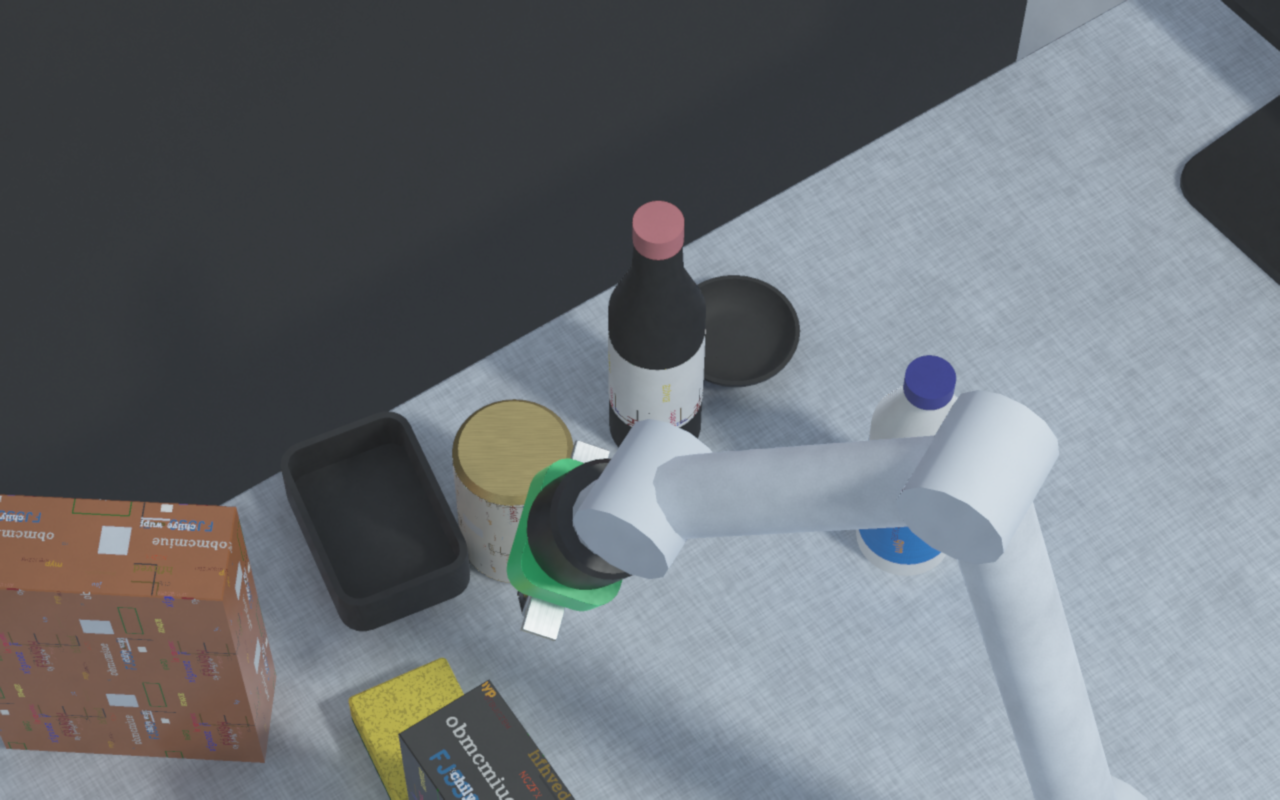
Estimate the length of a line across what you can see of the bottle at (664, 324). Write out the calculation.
Real size ≈ 5.8 cm
Opposite edges: (608, 324), (704, 324)
Size in pixels = 704 − 608 = 96 px
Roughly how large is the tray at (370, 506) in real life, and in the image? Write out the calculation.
Real size ≈ 13.1 cm
Opposite edges: (336, 428), (416, 611)
Size in pixels = √((416 − 336)² + (611 − 428)²) = 200 px
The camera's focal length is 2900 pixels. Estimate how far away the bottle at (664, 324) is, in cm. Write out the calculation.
Distance = focal length × real size / size in pixels = 2900 × 5.8 / 96 = 175.2 cm
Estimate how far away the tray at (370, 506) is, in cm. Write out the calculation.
Distance = focal length × real size / size in pixels = 2900 × 13.1 / 200 = 189.9 cm
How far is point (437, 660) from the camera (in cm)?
176.8
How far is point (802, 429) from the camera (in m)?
1.887
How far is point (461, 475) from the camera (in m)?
1.744
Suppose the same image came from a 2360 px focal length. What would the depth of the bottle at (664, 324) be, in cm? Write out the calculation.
Distance = focal length × real size / size in pixels = 2360 × 5.8 / 96 = 142.6 cm
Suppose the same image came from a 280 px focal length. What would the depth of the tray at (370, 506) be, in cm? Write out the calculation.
Distance = focal length × real size / size in pixels = 280 × 13.1 / 200 = 18.3 cm
